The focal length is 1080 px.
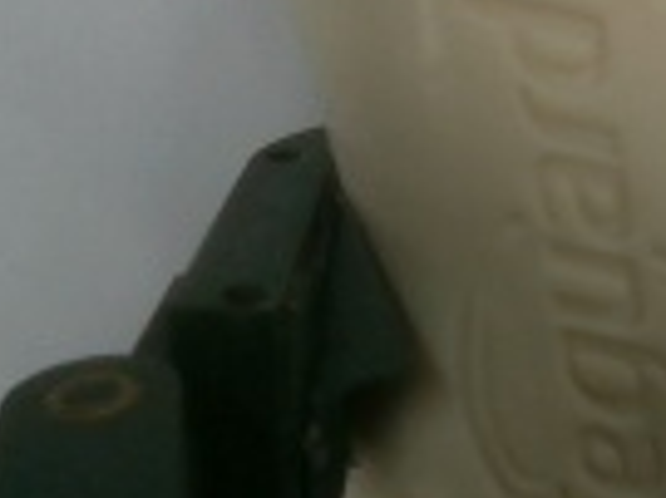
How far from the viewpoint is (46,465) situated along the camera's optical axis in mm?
66

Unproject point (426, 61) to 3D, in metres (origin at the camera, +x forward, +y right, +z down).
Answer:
(0.077, 0.007, -0.014)

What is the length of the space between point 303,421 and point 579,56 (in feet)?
0.10

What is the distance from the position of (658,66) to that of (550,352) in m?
0.02

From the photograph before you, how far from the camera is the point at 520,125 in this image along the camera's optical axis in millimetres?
76

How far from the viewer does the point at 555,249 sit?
0.08m

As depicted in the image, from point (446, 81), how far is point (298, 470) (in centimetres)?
2.9

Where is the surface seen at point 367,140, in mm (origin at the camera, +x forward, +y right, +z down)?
(83, 3, -8)

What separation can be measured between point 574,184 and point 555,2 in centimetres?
1.3

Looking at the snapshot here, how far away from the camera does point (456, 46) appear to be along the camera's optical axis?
7.5 centimetres

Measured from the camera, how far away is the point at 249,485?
7.6cm

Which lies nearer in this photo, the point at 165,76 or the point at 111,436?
the point at 111,436

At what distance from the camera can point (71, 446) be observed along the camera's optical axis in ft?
0.22

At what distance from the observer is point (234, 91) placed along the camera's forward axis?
0.12 m

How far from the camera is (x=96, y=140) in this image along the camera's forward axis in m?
0.12

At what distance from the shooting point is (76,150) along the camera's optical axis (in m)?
0.12

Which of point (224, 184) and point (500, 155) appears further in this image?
point (224, 184)

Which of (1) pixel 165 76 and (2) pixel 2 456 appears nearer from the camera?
(2) pixel 2 456

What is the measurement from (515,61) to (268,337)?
0.084 ft

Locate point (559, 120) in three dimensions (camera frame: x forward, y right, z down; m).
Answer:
(0.075, 0.016, -0.009)
